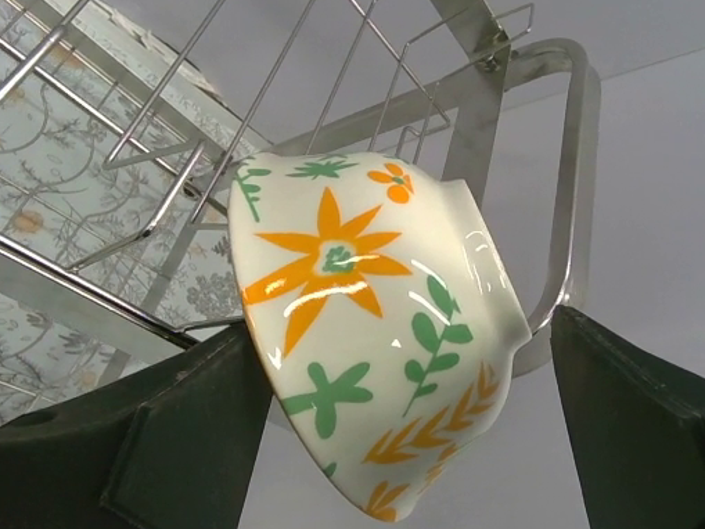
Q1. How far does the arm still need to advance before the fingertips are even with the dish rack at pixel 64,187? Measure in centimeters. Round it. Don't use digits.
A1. Twenty-five centimetres.

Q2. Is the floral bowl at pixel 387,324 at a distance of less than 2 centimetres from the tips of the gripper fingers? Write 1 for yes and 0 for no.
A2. 0

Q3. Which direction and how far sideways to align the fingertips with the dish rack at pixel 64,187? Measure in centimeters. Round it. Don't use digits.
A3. Thirty centimetres to the left.

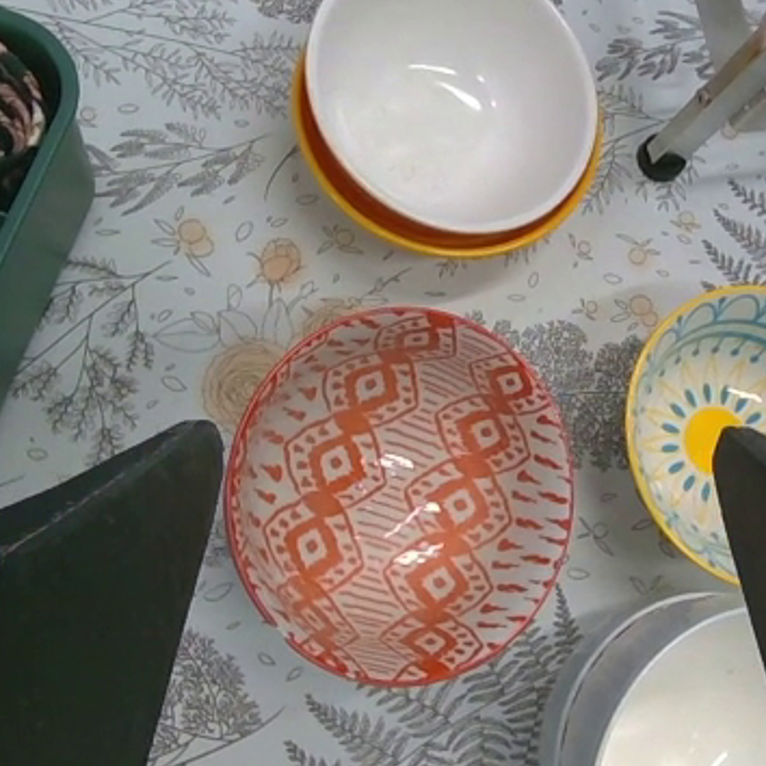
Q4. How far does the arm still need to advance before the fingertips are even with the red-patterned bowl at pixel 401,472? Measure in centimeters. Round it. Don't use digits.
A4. Eight centimetres.

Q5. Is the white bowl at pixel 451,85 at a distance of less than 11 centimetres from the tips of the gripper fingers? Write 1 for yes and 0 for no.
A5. 0

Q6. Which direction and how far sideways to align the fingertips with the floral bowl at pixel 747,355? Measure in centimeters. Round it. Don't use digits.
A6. Twelve centimetres to the right.

